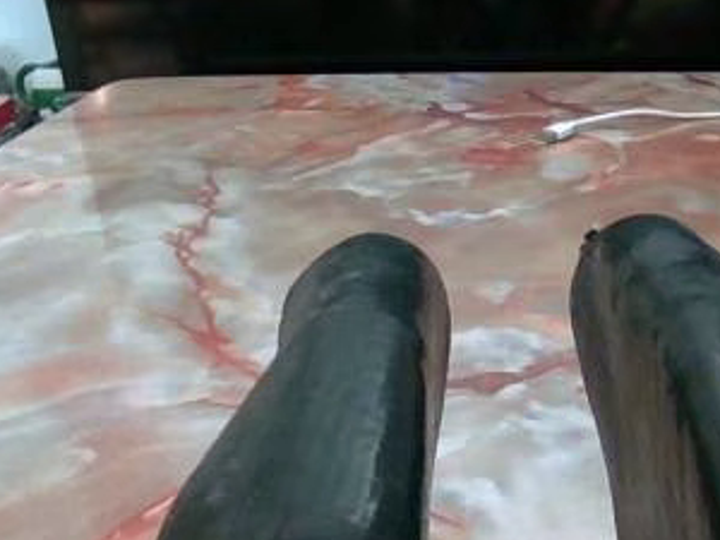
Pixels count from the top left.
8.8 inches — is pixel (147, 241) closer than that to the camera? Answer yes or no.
no

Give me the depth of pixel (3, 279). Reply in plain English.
The camera sees pixel (3, 279) at a depth of 19.7 inches.

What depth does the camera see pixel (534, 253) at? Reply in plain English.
In this image, the depth of pixel (534, 253) is roughly 19.0 inches.

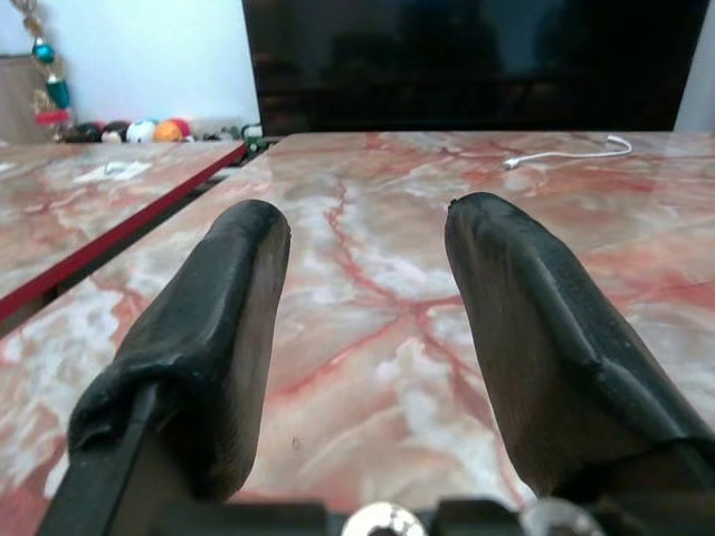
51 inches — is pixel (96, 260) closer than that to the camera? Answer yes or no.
yes

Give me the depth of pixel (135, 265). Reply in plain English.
The camera sees pixel (135, 265) at a depth of 16.7 inches.

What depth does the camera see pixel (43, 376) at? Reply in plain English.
In this image, the depth of pixel (43, 376) is roughly 11.5 inches.

